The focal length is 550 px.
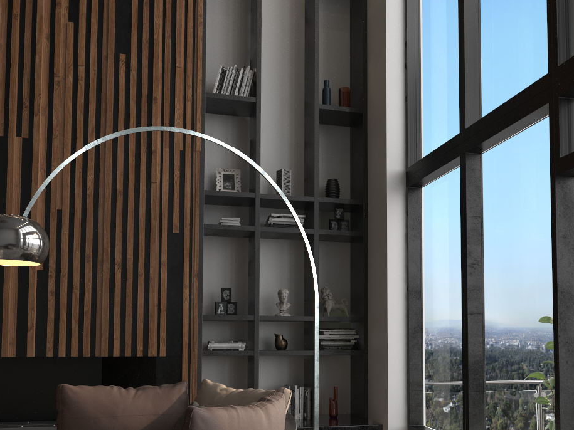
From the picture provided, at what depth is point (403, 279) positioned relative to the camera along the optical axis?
4361 millimetres

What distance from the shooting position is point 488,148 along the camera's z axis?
11.8 feet

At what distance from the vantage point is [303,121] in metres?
5.28

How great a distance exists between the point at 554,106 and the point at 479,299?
1.24 m

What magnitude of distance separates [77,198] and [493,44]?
3056 mm

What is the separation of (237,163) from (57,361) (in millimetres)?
2282

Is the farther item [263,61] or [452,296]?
[263,61]

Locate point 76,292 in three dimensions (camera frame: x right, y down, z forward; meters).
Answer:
(-1.55, 0.57, 4.03)

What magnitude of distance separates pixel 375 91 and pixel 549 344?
2764 millimetres

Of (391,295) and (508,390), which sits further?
(391,295)

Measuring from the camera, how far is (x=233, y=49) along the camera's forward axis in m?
5.27

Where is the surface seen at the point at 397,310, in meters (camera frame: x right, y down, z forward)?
(0.88, 0.76, 4.30)

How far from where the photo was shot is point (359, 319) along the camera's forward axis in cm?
465

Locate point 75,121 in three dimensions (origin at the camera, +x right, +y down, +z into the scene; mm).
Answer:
(-1594, -692, 4324)

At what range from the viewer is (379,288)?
4478mm

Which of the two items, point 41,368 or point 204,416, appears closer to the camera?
point 204,416

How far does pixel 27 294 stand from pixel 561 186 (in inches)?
140

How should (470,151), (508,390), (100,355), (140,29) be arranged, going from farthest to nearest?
1. (140,29)
2. (100,355)
3. (470,151)
4. (508,390)

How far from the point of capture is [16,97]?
167 inches

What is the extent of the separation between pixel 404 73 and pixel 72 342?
3368 mm

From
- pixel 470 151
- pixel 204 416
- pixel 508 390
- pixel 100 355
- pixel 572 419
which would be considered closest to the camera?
pixel 204 416

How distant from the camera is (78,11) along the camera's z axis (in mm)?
4510

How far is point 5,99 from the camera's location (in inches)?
167
